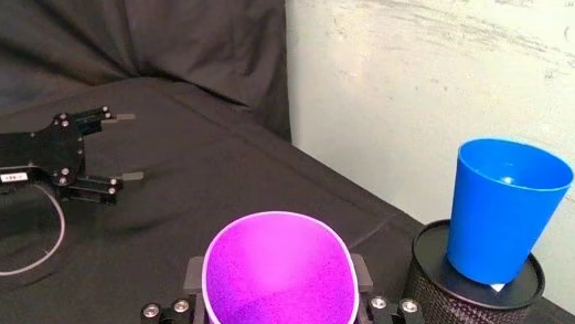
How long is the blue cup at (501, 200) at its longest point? Probably 3.7 inches.
